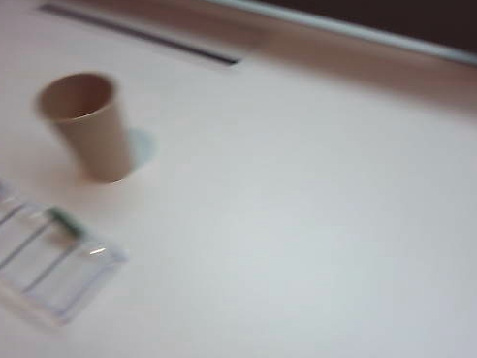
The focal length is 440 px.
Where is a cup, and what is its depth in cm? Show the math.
Position in the image: (77, 104)
Endpoints: (68, 145), (117, 106)
Size in pixels = sqrt((117 - 68)**2 + (145 - 106)**2) = 63 px
Actual size ~ 6.2 cm
Distance = focal length * actual size / size in pixels = 440 * 6.2 / 63 = 43.3 cm
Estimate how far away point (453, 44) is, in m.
0.560
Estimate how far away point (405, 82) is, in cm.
55.6
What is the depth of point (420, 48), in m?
0.603
